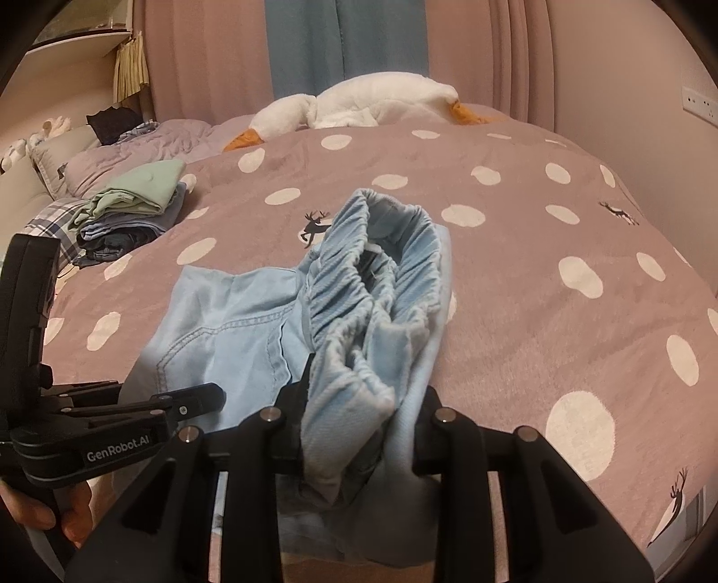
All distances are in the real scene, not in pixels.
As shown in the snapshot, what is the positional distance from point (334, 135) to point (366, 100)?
0.21 meters

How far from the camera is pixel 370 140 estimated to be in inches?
20.94

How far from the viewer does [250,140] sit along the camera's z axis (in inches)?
26.36

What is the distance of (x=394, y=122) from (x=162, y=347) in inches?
29.82

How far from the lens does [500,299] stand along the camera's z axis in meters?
0.23

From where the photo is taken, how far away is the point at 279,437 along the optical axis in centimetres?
7.1

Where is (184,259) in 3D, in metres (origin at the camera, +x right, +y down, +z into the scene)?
(-0.262, -0.050, 0.349)

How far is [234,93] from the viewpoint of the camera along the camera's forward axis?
41.18 inches

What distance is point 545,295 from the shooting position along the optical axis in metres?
0.23

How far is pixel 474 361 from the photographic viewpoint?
0.19m

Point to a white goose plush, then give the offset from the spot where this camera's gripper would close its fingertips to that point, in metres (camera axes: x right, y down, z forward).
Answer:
[359, 108], offset (-0.002, -0.558, 0.523)

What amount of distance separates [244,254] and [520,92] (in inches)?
59.39

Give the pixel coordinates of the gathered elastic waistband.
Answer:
[377, 278]

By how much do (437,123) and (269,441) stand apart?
73.5cm

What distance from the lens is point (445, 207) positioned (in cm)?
38.9

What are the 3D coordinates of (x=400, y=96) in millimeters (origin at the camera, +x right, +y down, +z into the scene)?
(111, -534, 606)

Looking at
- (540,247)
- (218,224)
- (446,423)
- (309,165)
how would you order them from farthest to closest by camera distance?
(309,165) → (218,224) → (540,247) → (446,423)

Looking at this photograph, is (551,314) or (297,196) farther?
(297,196)

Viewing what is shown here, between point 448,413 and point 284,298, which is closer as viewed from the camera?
point 448,413
